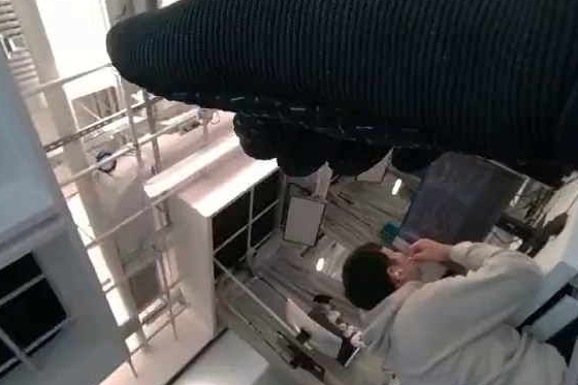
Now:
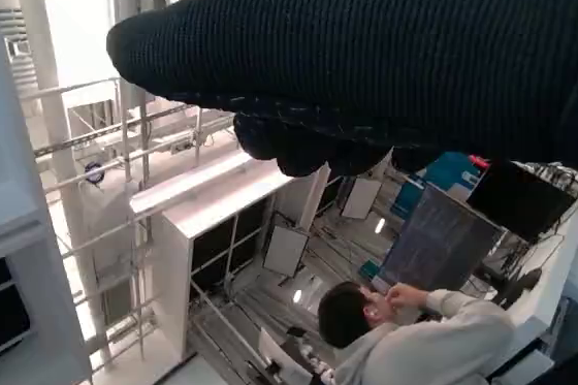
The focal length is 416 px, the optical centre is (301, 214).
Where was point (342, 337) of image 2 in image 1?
[367, 299]
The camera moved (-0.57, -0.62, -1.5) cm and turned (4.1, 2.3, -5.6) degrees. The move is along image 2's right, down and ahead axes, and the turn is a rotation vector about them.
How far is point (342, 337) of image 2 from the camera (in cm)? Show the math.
Match in image 1: (367, 299)
Lens distortion: small
Without the rotation = (367, 299) rotated by (-4.1, -2.3, 5.6) degrees = (341, 335)
Disparity in y = 335 - 337 = -2 px, too small to triangulate
Estimated depth ≈ 123.8 cm
